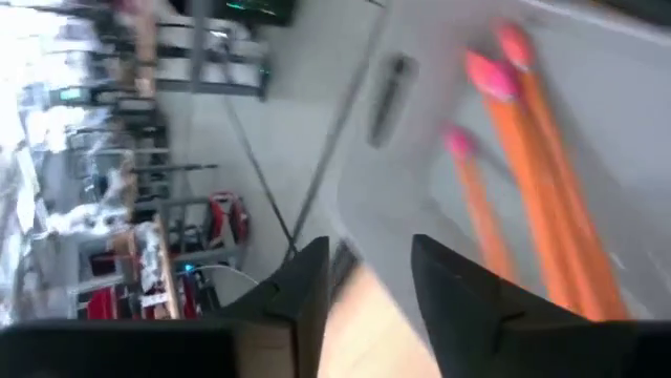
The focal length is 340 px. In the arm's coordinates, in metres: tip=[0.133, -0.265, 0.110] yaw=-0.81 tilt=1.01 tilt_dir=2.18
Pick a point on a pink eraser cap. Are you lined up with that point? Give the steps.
Pink eraser cap: pixel (459, 145)
Spot straight below the gripper: (528, 206)
Error right in the picture ≈ -0.058 m
Error up in the picture ≈ 0.022 m
Picture right, in the arm's axes = (cos(yaw), sin(yaw)) = (cos(-0.81), sin(-0.81)) = (0.689, -0.724)
Picture up, in the arm's axes = (-sin(yaw), cos(yaw)) = (0.724, 0.689)
Move = error right × picture right + error up × picture up = -0.058 × (0.689, -0.724) + 0.022 × (0.724, 0.689) = (-0.024, 0.057) m
Goal = tip + move = (0.133, -0.265) + (-0.024, 0.057) = (0.109, -0.208) m
Length of the move = √((-0.024)² + 0.057²) = 0.062 m
Lined up (within 0.02 m)? 0.062 ≥ 0.02, so no
